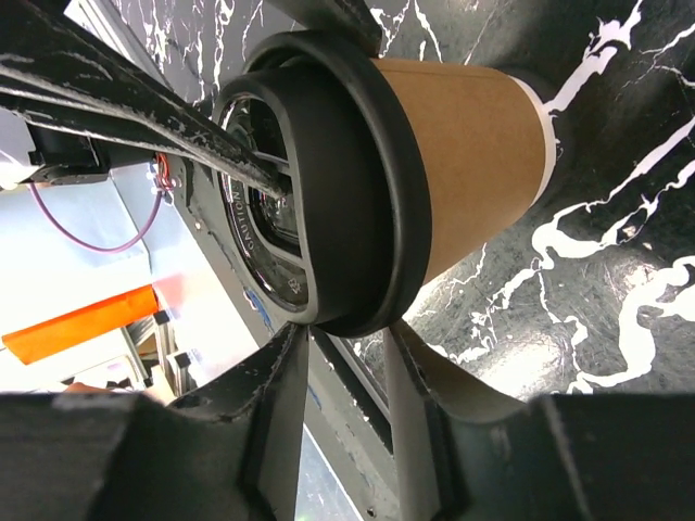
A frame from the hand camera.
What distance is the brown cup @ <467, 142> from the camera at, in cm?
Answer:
Close to 11.3 centimeters.
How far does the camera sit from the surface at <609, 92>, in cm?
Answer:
The surface at <609, 92> sits about 13.6 centimeters away.
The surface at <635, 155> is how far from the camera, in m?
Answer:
0.135 meters from the camera.
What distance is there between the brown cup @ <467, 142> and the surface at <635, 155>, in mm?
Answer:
About 64 millimeters apart.
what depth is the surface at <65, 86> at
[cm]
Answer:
I'd say 7.7 centimeters.
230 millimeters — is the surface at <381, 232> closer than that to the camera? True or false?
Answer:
true
